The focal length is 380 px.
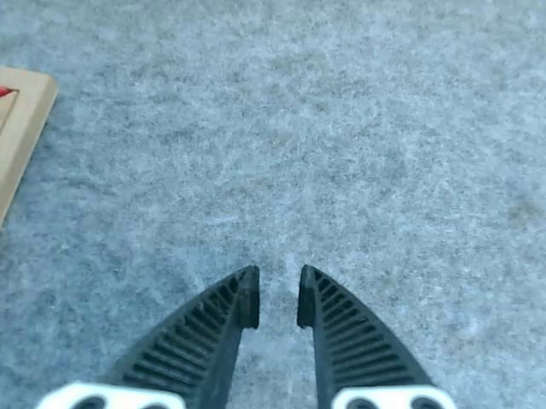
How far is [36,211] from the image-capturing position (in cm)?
16.0

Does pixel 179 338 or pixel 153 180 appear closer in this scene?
pixel 179 338

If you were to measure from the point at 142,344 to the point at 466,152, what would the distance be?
0.157 m

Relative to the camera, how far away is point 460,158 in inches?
6.90

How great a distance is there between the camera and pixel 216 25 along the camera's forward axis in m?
0.192

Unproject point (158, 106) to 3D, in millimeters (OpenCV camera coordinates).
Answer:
(-57, -45, 177)

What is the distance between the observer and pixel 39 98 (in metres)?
0.166

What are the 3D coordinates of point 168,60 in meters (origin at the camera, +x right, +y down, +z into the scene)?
(-0.055, -0.069, 0.185)

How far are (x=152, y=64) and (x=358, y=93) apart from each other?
99 mm

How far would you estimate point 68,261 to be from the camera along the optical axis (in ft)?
0.506

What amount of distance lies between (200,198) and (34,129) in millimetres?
77

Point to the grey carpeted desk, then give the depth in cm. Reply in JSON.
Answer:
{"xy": [340, 127], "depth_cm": 17.8}

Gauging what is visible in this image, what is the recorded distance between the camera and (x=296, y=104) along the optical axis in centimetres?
18.1

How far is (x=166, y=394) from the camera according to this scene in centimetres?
7.3

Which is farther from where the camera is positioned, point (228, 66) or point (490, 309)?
point (228, 66)

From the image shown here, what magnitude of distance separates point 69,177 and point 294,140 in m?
0.099

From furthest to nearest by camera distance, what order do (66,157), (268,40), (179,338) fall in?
(268,40) → (66,157) → (179,338)

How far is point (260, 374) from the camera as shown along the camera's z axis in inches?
5.68
